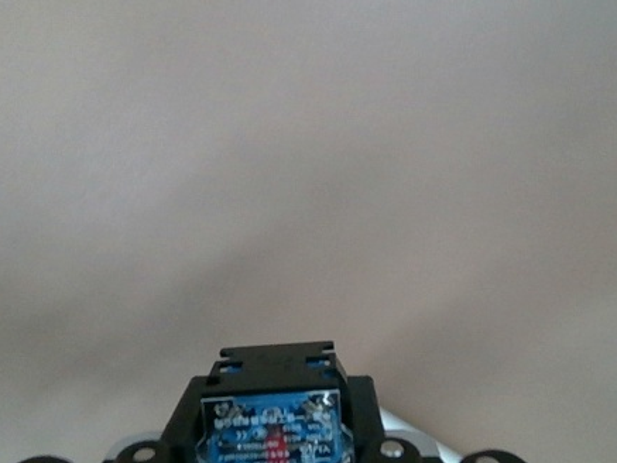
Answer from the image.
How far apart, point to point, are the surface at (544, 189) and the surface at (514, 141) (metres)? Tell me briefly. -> Taking depth into account, the surface at (544, 189) and the surface at (514, 141) are 0.048 metres apart.
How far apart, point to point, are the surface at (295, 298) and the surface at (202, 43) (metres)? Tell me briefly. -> Taking depth into account, the surface at (295, 298) and the surface at (202, 43) are 0.226 metres apart.
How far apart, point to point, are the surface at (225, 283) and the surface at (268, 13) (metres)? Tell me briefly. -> Taking depth into account, the surface at (225, 283) and the surface at (268, 13) are 0.227 metres apart.
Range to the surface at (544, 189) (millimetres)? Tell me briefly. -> Relative to the camera, the surface at (544, 189) sits at a depth of 438 millimetres.
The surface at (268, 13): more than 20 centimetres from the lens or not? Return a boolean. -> true
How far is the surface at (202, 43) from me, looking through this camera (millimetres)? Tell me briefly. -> The camera is separated from the surface at (202, 43) by 416 millimetres.
